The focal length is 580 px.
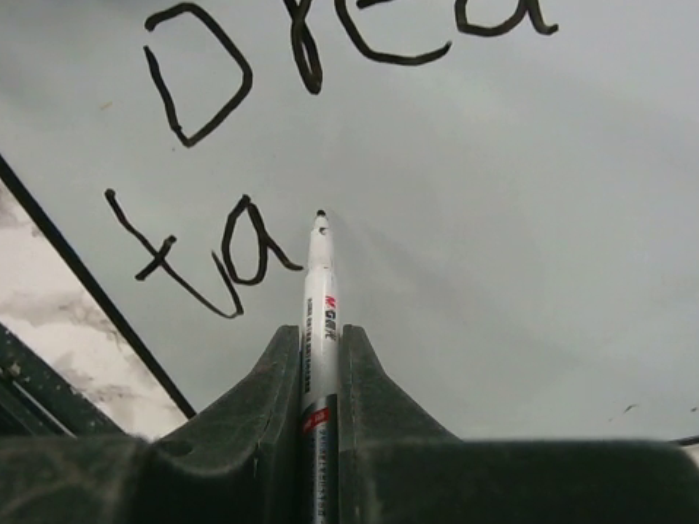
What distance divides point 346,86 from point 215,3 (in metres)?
0.046

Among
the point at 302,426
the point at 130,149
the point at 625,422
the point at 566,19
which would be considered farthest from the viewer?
the point at 625,422

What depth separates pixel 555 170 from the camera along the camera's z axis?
0.202 m

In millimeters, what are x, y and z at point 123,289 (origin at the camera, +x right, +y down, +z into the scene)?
(-91, 11, 230)

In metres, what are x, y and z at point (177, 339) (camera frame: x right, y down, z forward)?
(-0.074, 0.033, 0.246)

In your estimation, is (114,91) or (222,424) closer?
(222,424)

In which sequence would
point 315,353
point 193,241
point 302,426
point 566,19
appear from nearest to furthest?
point 302,426 → point 315,353 → point 566,19 → point 193,241

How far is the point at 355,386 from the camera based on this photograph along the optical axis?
0.103 meters

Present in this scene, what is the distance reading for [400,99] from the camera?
0.614ft

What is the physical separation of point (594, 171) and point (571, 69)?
3.9cm

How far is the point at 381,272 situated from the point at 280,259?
4.0cm

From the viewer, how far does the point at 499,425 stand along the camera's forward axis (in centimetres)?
27.8

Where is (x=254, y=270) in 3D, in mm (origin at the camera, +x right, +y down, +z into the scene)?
(-37, 3, 226)

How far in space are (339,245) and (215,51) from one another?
8.2cm

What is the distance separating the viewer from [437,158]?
199 millimetres

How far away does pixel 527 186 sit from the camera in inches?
8.07

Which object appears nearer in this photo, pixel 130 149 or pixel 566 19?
pixel 566 19

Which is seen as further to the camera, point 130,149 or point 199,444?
point 130,149

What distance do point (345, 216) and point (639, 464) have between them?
0.180 meters

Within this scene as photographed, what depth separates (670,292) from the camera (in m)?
0.233

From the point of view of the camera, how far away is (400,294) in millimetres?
232

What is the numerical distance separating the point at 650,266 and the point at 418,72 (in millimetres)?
123

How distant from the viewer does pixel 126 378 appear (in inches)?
15.93
